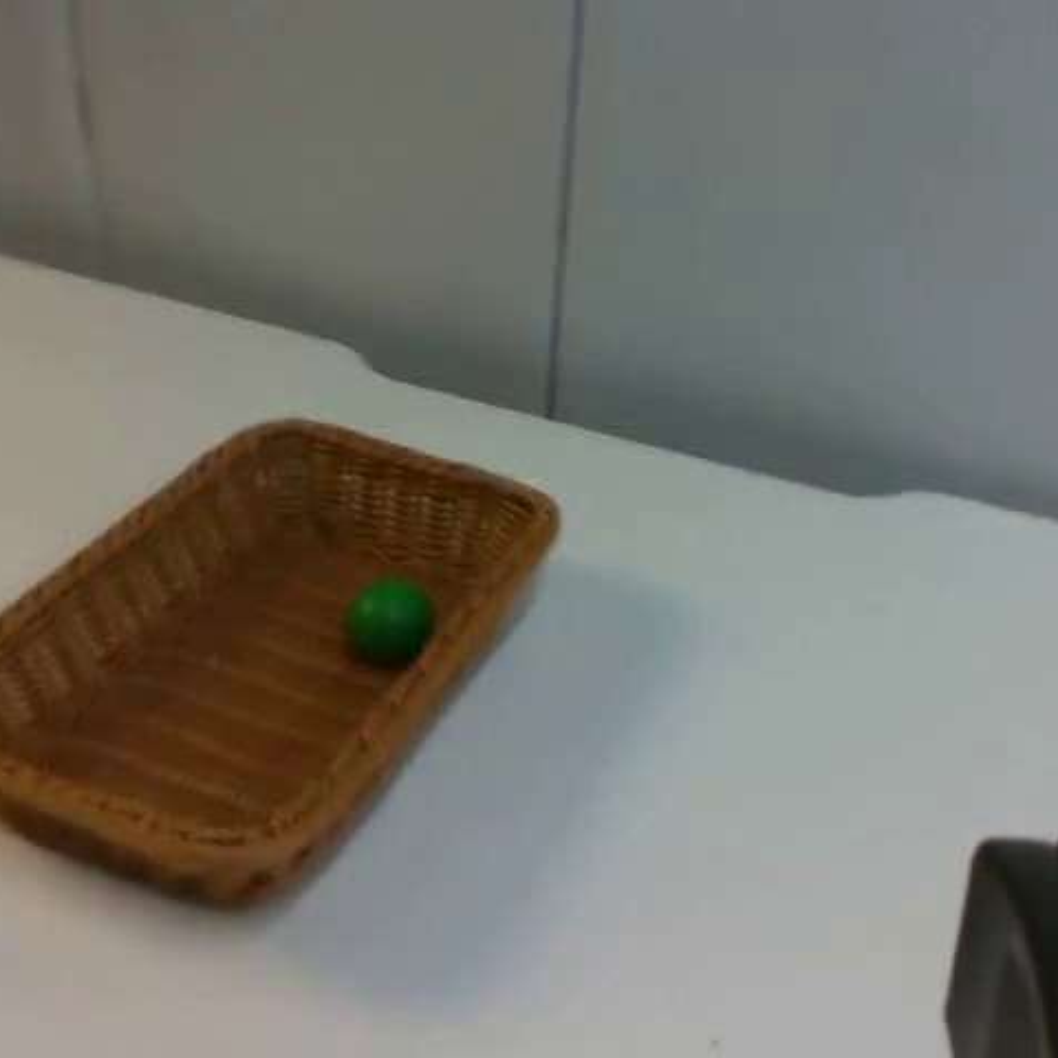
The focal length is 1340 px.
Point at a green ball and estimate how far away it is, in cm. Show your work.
Pixel: (389, 616)
Edges: (358, 654), (422, 590)
Apparent size = sqrt((422 - 358)^2 + (654 - 590)^2) = 91 px
Physical size: about 4.6 cm
Distance = focal length * physical size / apparent size = 1340 * 4.6 / 91 = 67.7 cm
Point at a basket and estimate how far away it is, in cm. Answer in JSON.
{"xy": [168, 717], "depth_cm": 64.2}
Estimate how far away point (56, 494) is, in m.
0.792
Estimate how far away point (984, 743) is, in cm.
67.2
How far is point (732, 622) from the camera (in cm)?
73.8
